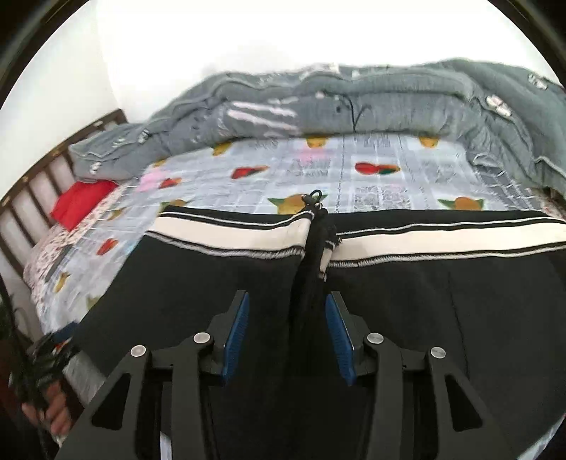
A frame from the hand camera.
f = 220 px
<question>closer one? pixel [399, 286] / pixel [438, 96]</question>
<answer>Pixel [399, 286].</answer>
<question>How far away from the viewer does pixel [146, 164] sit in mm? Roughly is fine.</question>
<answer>609 mm.</answer>
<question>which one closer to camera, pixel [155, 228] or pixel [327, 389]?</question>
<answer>Pixel [327, 389].</answer>
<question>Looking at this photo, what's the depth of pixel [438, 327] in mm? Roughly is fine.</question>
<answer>124 mm.</answer>
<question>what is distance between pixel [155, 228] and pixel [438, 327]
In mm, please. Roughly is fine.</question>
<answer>337 mm.</answer>
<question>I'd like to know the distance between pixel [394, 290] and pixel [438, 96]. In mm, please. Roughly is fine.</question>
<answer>402 mm.</answer>
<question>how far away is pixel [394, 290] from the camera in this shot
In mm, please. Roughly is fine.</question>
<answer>157 mm.</answer>
